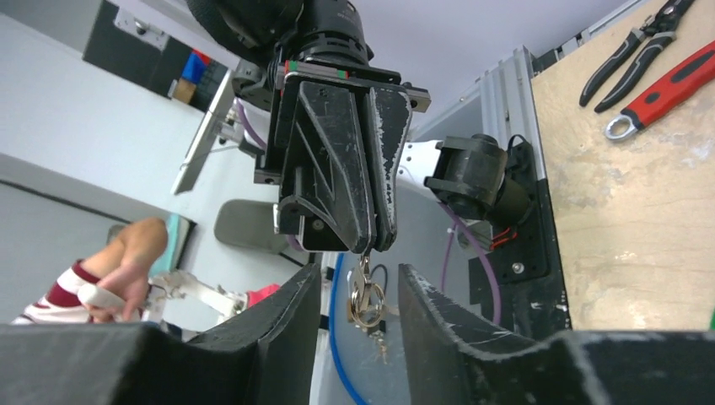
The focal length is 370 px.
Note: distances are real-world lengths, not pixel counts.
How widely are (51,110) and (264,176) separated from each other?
288.1 cm

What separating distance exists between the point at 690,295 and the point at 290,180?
352 mm

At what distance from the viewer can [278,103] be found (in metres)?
0.191

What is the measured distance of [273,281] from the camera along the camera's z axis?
2.711 metres

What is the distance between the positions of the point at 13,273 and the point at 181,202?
96.4 centimetres

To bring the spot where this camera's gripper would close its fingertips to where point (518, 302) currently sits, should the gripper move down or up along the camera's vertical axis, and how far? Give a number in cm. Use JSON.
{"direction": "down", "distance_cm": 8.8}

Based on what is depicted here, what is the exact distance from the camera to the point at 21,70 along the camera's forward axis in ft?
7.449

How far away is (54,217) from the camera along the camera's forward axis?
222.9 cm

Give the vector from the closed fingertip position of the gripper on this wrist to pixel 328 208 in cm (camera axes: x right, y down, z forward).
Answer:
(-1.4, -2.6, 1.7)

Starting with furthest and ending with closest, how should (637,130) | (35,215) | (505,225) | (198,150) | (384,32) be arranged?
(35,215) → (198,150) → (384,32) → (505,225) → (637,130)

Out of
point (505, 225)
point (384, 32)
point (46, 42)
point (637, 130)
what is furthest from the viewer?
point (46, 42)

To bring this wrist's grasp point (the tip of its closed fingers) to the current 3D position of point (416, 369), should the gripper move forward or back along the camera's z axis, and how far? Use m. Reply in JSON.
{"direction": "back", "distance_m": 0.056}

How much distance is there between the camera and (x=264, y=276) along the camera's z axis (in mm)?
2687

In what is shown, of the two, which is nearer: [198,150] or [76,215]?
[198,150]

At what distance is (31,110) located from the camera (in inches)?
88.10

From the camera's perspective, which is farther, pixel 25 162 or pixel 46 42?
pixel 46 42

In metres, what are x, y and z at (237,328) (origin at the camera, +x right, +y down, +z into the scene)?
(-0.027, 0.025, 0.077)

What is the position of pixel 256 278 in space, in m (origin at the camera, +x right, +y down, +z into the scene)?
(-0.782, 0.517, 2.657)

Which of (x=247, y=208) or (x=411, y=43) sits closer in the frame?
(x=411, y=43)

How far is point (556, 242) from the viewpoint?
1.423ft

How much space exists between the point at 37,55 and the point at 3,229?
44.72 inches

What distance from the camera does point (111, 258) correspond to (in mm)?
788

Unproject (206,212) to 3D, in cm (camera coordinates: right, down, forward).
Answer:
(-113.1, 3.3, 262.3)

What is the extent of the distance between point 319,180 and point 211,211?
8.838 feet

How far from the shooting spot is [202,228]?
2.574 meters

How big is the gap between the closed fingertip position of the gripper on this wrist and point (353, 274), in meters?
0.626

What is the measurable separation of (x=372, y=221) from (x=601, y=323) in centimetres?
34.7
